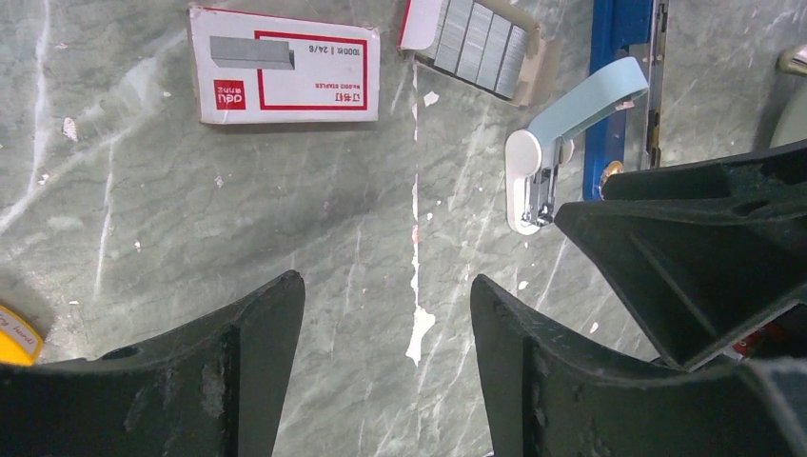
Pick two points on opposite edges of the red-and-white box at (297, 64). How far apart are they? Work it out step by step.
Actual size ≈ 6.8 cm
Edge pixels: (194, 64), (379, 64)
Apparent size = 379 − 194 = 185 px
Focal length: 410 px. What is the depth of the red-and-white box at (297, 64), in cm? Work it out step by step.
Distance = focal length × actual size / apparent size = 410 × 6.8 / 185 = 15.1 cm
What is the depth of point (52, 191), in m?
0.14
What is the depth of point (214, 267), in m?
0.17
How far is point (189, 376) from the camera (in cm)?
7.0
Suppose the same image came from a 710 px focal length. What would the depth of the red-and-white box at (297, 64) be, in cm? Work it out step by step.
Distance = focal length × actual size / apparent size = 710 × 6.8 / 185 = 26.1 cm
